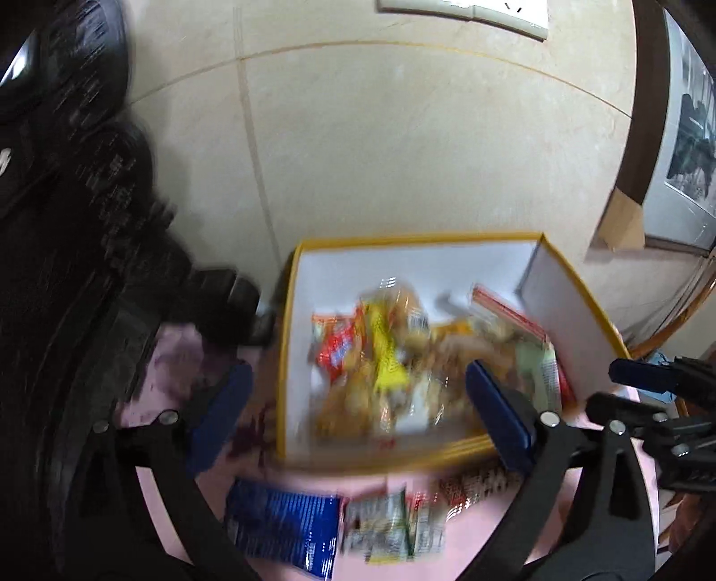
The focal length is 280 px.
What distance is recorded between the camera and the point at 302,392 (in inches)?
9.64

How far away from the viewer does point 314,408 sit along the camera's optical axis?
0.269 metres

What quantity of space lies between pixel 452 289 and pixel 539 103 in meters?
0.269

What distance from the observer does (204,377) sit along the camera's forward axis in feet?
0.977

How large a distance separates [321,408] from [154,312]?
9.76 inches

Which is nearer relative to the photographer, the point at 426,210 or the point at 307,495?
the point at 307,495

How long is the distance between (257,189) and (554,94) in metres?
0.348

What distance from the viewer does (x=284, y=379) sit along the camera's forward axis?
0.188 meters

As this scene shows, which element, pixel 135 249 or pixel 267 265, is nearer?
pixel 135 249

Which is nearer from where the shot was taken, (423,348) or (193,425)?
(193,425)

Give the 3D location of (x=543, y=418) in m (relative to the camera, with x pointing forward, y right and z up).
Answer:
(0.064, 0.058, -0.042)

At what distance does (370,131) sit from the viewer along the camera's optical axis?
0.776 ft

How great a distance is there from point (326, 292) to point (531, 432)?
30.8 centimetres

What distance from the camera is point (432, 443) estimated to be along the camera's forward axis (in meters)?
0.239

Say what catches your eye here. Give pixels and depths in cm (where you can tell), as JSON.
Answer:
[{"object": "pale packet", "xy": [393, 527]}, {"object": "blue packet", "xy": [286, 527]}, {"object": "pink cloth", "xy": [483, 527]}, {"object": "yellow-rimmed box", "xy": [420, 238], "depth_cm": 30.5}]

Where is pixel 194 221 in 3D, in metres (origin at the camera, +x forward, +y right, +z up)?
(0.300, -0.206, 0.081)

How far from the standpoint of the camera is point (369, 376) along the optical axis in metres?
0.257

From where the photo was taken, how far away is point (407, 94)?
0.209m
